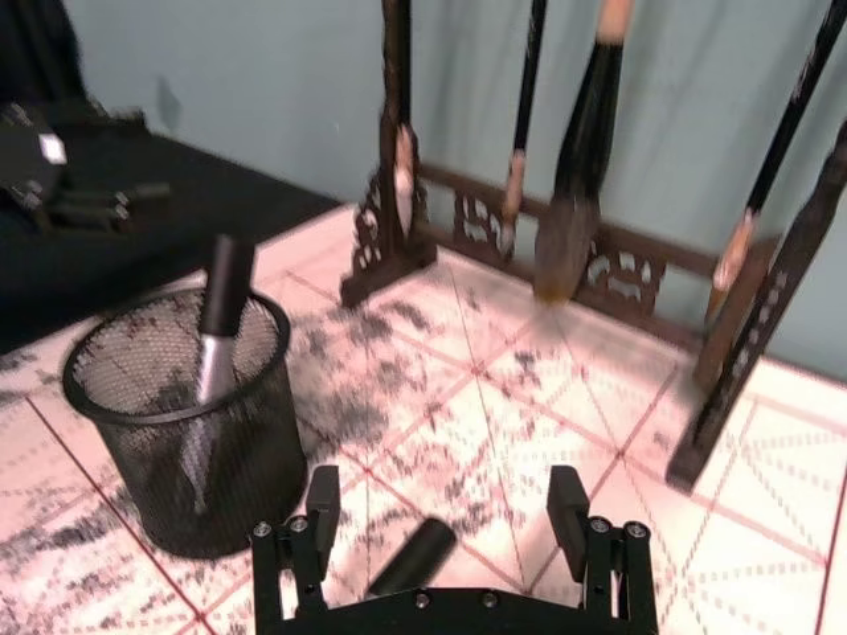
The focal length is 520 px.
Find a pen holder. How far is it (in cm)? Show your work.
Pixel: (130, 373)
Edge pixels: (144, 302), (272, 520)
Size in pixels = √((272 − 144)² + (520 − 302)²) = 253 px
True size ≈ 12.3 cm
Depth = focal length × true size / size in pixels = 520 × 12.3 / 253 = 25.3 cm
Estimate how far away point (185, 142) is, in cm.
73.2
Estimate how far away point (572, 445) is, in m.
0.297
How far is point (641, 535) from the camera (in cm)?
13.3
